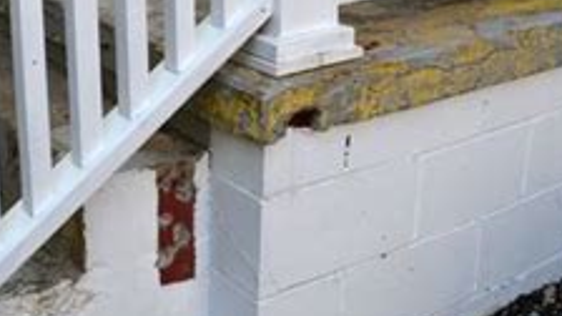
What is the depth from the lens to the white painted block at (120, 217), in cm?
181.9
